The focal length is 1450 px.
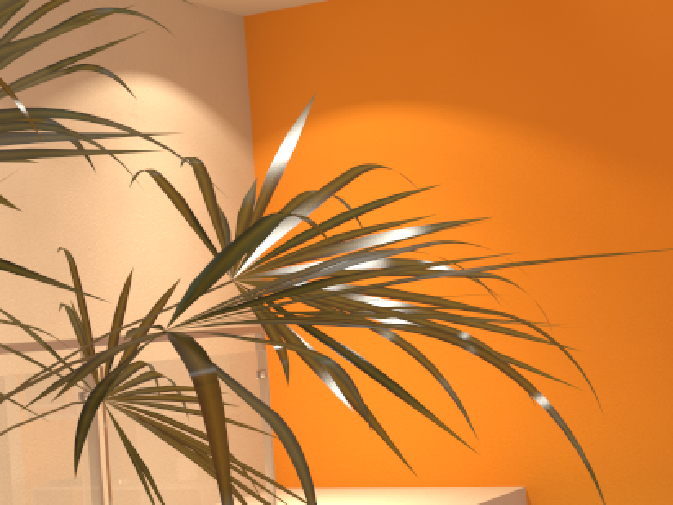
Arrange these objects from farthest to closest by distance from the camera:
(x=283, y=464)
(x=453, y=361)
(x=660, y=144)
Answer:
(x=283, y=464)
(x=453, y=361)
(x=660, y=144)

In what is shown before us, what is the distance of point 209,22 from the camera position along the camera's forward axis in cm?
774

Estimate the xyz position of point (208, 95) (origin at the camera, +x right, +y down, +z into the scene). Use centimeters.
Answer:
(-67, -82, 766)

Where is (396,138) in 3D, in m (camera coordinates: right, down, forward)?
(0.31, -0.59, 7.59)

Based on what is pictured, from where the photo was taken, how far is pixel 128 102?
23.1 feet

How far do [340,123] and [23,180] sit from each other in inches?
79.7

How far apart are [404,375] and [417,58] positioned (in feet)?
5.39

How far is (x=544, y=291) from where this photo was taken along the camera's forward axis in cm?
719

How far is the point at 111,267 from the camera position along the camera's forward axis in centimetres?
681

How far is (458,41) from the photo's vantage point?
292 inches

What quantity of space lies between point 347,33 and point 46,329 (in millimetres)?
2425

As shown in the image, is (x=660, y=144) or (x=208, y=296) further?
(x=208, y=296)

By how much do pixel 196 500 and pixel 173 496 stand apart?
5.1 inches

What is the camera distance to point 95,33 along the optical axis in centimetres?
686

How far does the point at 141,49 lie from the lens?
7.17 metres

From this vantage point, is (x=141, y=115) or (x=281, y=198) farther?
(x=281, y=198)

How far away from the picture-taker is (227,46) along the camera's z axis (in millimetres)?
7870

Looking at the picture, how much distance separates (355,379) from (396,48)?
1.75 m

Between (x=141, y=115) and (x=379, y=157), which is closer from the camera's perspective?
(x=141, y=115)

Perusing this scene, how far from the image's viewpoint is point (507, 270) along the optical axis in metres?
7.28

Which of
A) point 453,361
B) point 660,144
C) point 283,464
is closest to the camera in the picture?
point 660,144

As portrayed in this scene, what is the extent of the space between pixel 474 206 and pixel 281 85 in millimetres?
1322

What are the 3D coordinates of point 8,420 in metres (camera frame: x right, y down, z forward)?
(-0.91, 0.47, 4.00)
